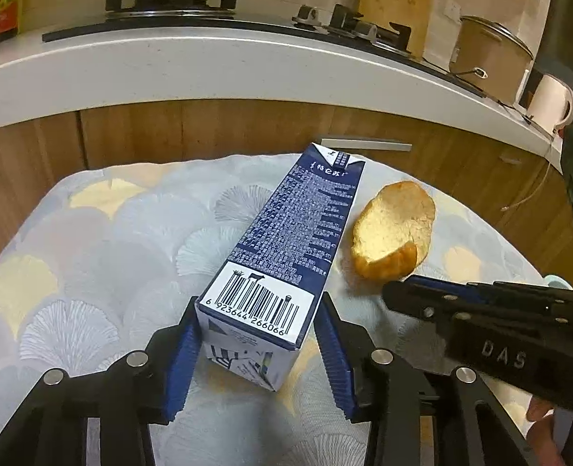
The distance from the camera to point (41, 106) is 15 centimetres.
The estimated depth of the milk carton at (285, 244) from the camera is 12 centimetres.
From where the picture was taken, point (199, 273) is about 16 centimetres away.
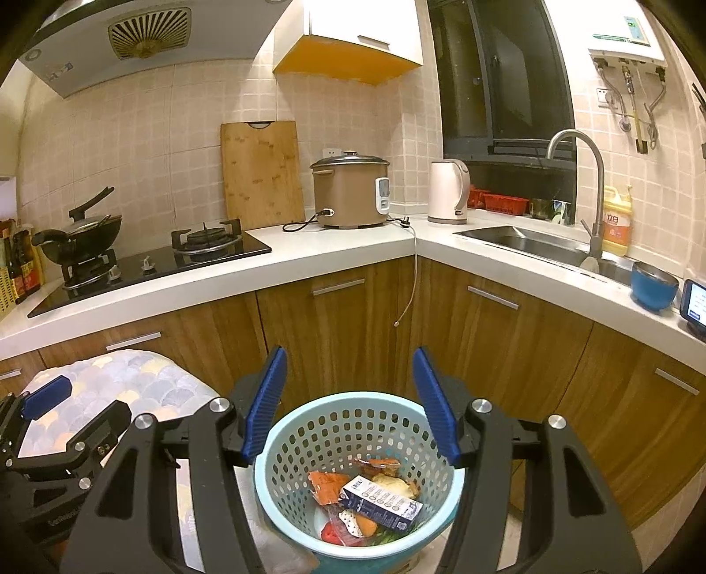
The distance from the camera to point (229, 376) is 58 centimetres.
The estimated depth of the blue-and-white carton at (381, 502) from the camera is 33 centimetres.
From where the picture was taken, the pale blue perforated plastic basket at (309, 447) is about 39 centimetres away.
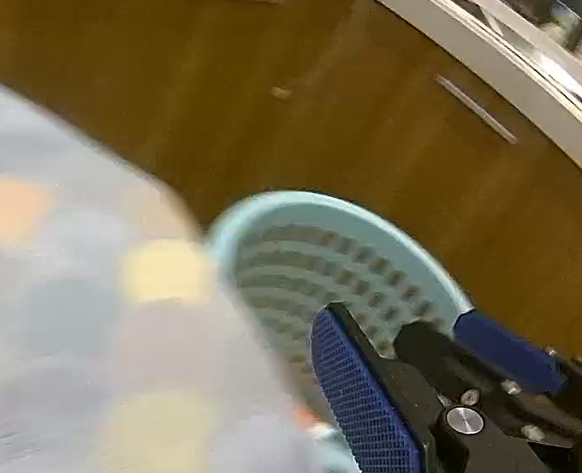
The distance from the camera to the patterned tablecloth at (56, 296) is 21 centimetres.
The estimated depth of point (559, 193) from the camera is 69 centimetres.
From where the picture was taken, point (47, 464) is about 16 centimetres away.
